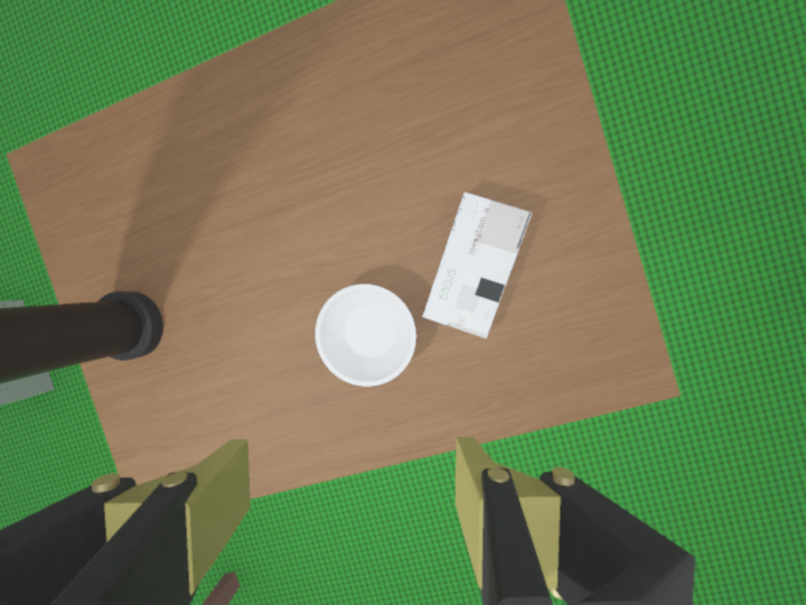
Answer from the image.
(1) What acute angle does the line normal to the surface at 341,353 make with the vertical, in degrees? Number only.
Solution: 48
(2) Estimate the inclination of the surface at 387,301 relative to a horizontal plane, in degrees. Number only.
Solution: 52
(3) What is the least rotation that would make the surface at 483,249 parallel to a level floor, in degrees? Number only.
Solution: 0
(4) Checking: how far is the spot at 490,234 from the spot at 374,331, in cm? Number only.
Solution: 17
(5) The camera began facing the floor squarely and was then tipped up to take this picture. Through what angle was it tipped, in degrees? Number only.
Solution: 8
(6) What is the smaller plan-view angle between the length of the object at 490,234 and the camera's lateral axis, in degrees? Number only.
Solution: 72
